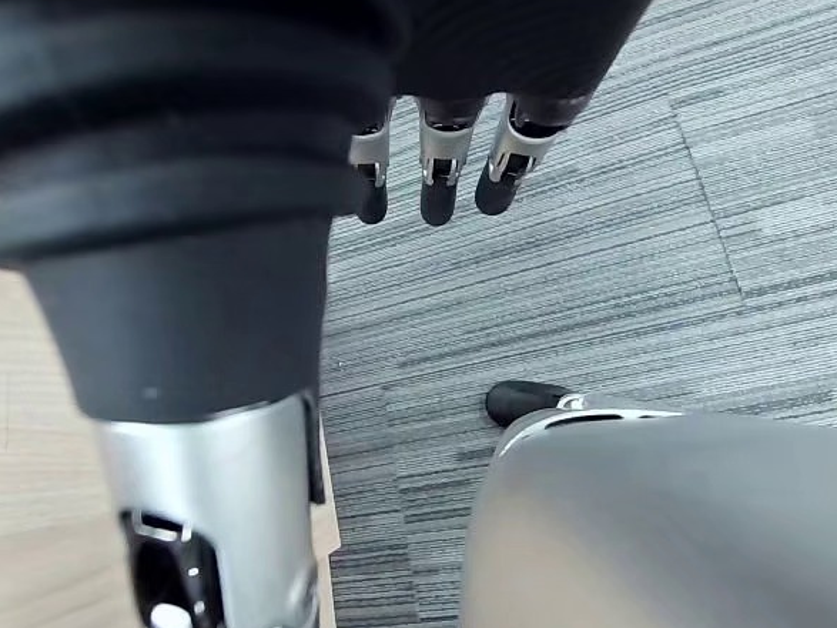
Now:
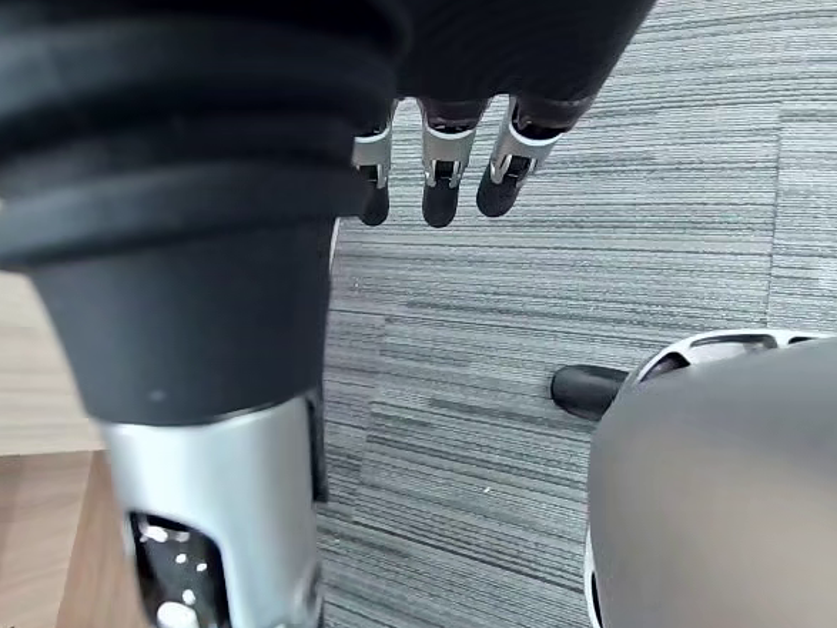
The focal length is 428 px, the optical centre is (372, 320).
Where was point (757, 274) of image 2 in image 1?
[710, 240]
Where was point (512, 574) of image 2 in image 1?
hidden
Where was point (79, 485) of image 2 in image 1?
out of view
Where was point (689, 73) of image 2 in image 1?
hidden
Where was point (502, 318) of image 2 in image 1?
[498, 351]
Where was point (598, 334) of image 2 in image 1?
[594, 337]
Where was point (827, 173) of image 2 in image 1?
[729, 139]
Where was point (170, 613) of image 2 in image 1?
on the gripper
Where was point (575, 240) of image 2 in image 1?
[538, 258]
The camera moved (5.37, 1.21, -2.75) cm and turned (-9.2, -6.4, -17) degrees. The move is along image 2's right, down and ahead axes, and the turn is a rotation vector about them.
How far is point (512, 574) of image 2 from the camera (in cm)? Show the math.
In image 1: hidden, so can't triangulate
Depth by eye ~ 55.3 cm
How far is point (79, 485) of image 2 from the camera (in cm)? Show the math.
In image 1: out of view, so can't triangulate
Depth by eye ~ 73.2 cm
